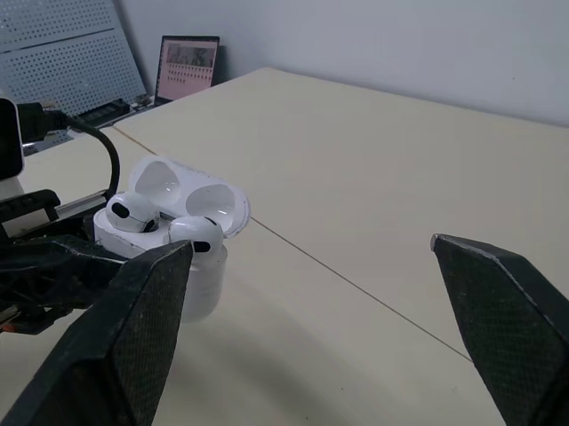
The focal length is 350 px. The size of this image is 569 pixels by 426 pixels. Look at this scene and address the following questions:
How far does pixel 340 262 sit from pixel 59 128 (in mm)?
236

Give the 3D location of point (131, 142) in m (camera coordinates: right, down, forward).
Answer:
(-0.275, -0.129, 0.611)

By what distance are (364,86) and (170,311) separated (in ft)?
2.252

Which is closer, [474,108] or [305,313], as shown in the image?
[305,313]

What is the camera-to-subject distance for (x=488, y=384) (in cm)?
7.5

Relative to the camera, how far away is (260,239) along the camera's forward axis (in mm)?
360

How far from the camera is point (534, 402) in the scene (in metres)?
0.062

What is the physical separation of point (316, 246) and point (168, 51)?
3.080 ft

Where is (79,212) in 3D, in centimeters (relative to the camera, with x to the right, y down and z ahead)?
(-10.7, -0.1, 17.7)

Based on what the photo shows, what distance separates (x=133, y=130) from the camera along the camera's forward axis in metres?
0.659

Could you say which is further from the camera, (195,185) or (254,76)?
(254,76)

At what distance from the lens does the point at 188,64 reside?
3.198ft

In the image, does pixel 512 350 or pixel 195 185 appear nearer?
pixel 512 350

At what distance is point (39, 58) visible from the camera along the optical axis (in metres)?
1.102

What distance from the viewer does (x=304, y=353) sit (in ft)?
0.825

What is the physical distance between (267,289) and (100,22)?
1.273 m

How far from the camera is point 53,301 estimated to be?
0.136m

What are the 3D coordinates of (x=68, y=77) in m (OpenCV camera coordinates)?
(-0.742, -0.470, 1.167)

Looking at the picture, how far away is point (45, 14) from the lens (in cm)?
106.8

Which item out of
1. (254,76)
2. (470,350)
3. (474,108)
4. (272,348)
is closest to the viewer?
(470,350)

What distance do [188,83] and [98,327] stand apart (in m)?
1.033

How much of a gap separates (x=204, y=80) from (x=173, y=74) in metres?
0.147

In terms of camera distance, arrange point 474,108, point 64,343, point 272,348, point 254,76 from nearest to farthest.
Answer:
point 64,343, point 272,348, point 474,108, point 254,76
